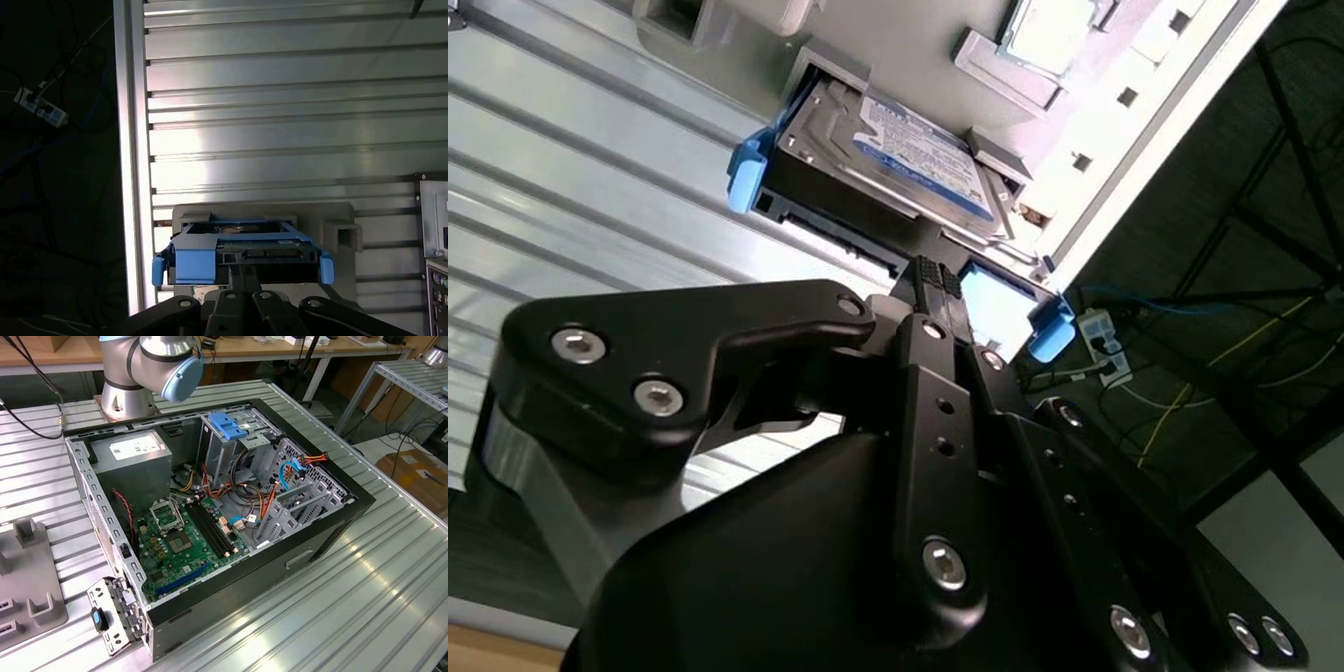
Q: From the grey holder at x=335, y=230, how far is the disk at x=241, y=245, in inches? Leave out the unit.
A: 5.6
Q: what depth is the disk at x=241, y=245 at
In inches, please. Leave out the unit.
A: 7.7
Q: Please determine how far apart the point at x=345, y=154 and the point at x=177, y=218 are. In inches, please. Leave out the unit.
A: 8.6
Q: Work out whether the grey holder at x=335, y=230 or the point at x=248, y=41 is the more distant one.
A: point at x=248, y=41
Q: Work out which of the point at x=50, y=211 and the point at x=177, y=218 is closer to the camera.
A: point at x=177, y=218
